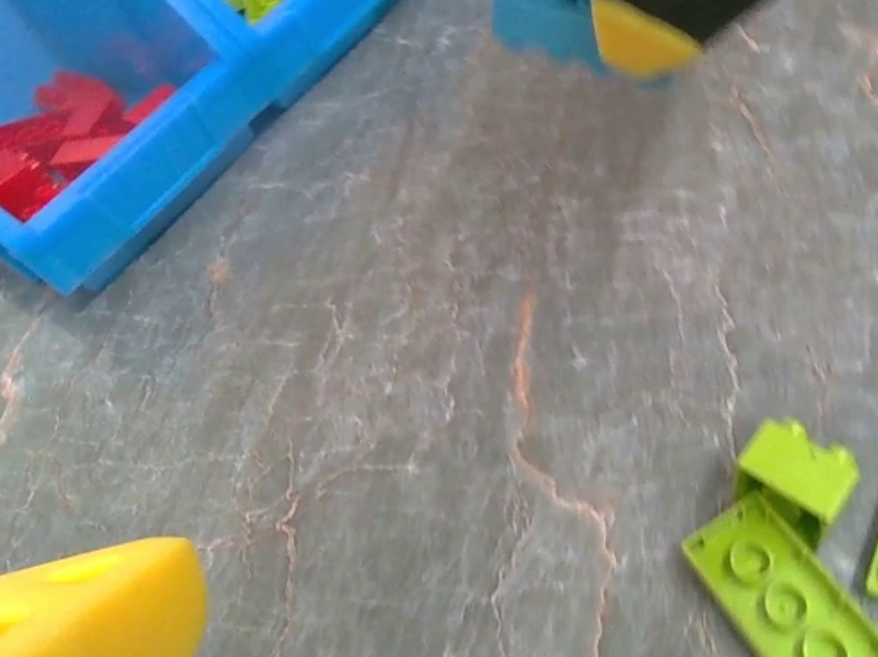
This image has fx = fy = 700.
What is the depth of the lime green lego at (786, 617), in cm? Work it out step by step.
Physical span ≈ 3.3 cm
Edge pixels: (750, 645), (835, 581)
Span in the image = √((835 - 750)² + (645 - 581)²) = 106 px
Distance from the camera = focal length × physical span / span in the image = 700 × 3.3 / 106 = 21.8 cm
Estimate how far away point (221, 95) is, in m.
0.37
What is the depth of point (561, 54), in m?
0.23
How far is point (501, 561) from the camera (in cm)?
24.5
